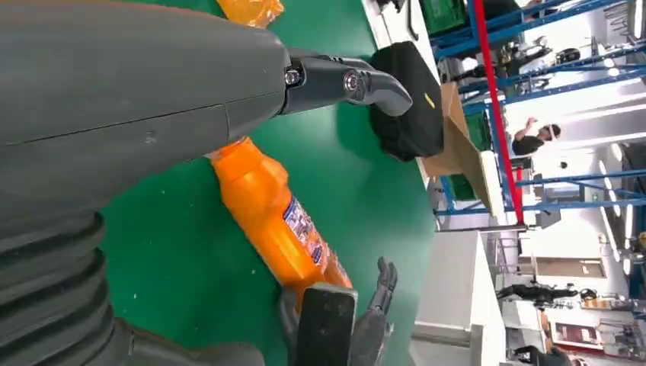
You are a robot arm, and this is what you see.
Euclidean point (229,222)–point (212,167) (mm)	65
point (272,126)/point (289,229) farther from lens	point (272,126)
point (229,222) distance from viewpoint (mm)	372
camera depth of point (225,169) (mm)	335
point (212,167) observed depth (mm)	365
sensor-to-point (247,159) distance (mm)	339
